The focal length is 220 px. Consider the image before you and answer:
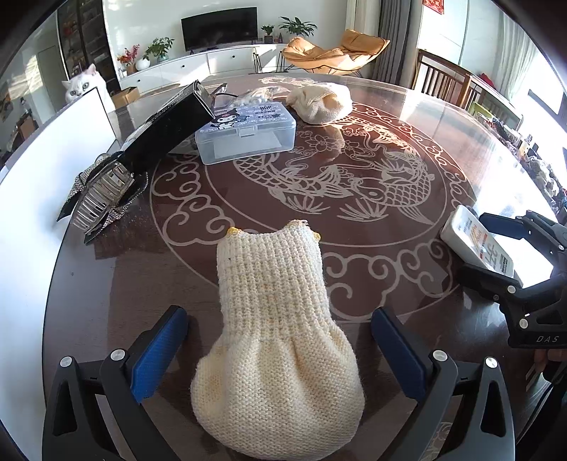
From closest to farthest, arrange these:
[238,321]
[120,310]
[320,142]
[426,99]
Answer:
1. [238,321]
2. [120,310]
3. [320,142]
4. [426,99]

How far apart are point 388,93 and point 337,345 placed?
0.51 m

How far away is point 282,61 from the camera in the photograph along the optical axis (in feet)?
5.87

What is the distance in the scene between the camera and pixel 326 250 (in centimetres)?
13.5

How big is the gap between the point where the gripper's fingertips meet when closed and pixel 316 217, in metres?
0.06

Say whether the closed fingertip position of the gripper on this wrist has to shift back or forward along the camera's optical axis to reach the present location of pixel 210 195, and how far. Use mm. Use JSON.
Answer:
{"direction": "forward", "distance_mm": 30}

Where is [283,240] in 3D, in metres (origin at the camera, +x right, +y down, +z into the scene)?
(0.003, -0.002, 0.101)

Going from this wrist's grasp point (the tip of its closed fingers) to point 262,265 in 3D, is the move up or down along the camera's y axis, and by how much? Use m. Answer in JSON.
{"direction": "up", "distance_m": 0.026}

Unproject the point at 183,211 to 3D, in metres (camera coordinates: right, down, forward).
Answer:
(-0.071, -0.026, 0.153)

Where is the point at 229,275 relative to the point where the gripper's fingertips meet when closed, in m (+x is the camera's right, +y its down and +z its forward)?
(-0.021, -0.022, -0.035)

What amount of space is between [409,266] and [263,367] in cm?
11.5

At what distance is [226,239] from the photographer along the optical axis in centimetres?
10.5

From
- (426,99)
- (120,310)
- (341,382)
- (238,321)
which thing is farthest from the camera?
(426,99)

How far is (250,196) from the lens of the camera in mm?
160

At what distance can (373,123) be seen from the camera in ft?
0.79

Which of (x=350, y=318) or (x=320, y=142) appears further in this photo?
(x=320, y=142)

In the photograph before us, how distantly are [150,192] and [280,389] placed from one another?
18.2 cm

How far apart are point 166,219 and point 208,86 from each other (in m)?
0.36

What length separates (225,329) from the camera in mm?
87

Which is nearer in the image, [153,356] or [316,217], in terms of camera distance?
[153,356]

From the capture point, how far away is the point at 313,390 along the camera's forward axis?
0.06m

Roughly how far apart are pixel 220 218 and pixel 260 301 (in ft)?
0.26

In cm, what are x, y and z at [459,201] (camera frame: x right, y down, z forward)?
(19.1, -4.7, 16.6)

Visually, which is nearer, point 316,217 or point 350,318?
point 350,318

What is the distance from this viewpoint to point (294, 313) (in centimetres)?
8.7

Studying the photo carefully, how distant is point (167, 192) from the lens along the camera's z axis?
0.17 metres

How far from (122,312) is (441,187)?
30.0 cm
